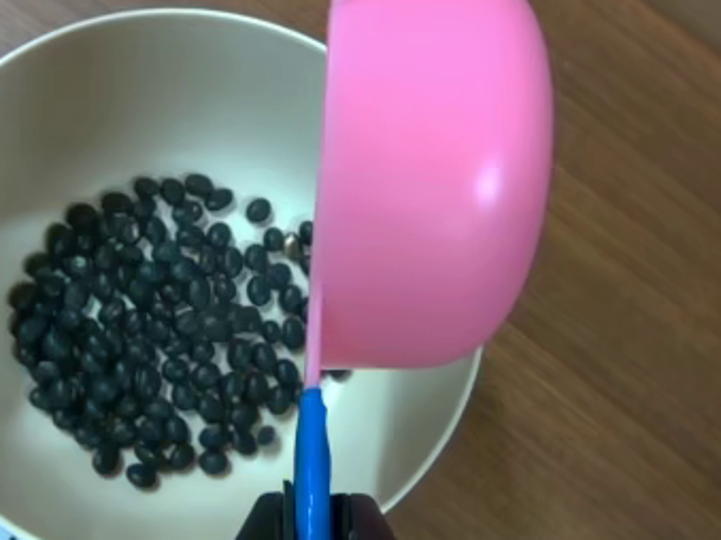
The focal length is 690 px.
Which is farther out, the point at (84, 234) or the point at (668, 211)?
The point at (668, 211).
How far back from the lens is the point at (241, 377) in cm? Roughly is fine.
24 cm.
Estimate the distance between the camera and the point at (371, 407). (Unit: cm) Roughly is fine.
24 cm.
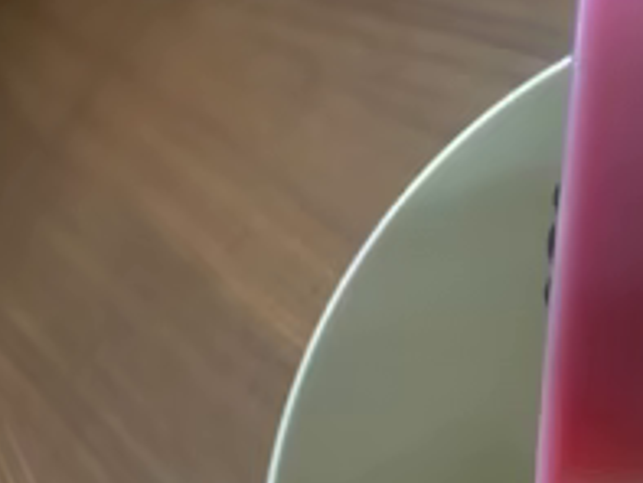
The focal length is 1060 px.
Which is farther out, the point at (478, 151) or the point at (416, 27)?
The point at (416, 27).
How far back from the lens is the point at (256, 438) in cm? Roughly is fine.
40 cm.
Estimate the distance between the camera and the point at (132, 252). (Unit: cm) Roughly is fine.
53 cm.
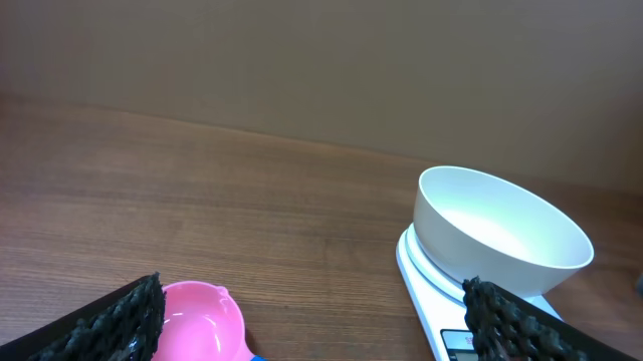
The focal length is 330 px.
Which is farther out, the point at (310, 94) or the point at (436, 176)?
The point at (310, 94).
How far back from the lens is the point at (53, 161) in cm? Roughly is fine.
40 cm.
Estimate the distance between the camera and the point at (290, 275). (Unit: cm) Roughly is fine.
33 cm.
